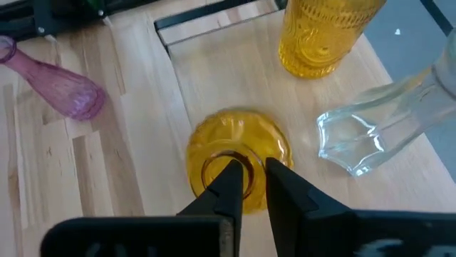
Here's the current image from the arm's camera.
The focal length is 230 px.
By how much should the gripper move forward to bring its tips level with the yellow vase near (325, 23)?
The yellow vase near (325, 23): 7.7 centimeters.
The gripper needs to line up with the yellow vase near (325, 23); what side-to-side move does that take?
5.3 centimeters to the right, more or less.
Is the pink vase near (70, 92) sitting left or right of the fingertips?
Looks like left.
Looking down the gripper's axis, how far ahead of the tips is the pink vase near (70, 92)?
24.0 centimeters ahead.
